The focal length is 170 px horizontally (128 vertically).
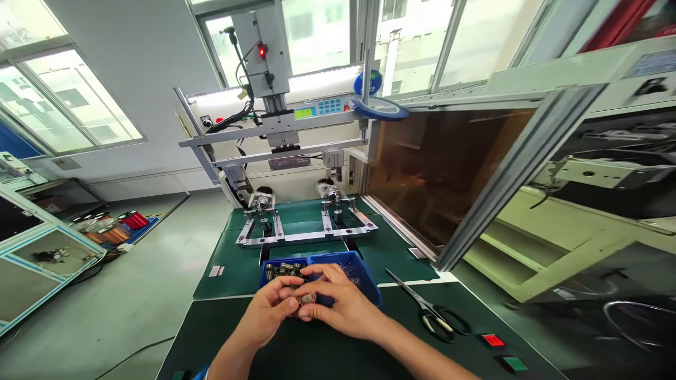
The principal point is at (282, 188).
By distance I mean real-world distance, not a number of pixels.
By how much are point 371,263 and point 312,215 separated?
0.949 ft

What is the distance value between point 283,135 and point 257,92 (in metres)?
0.118

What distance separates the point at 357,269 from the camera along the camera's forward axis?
0.401 m

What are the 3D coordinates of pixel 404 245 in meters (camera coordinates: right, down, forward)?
(0.345, 0.212, 0.466)

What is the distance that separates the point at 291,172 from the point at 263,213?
0.245 meters

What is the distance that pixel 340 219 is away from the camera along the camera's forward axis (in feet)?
1.966

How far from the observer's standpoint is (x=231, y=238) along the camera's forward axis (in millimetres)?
626

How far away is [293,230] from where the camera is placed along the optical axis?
649 mm

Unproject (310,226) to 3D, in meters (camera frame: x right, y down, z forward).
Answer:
(0.105, 0.185, 0.622)

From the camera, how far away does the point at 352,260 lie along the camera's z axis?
422 millimetres

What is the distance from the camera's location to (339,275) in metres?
0.277

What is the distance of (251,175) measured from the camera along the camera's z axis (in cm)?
69.6

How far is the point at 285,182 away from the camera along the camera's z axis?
702 mm

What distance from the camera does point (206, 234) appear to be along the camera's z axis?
6.193ft

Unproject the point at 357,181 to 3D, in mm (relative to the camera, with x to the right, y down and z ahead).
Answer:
(324, -43, 711)
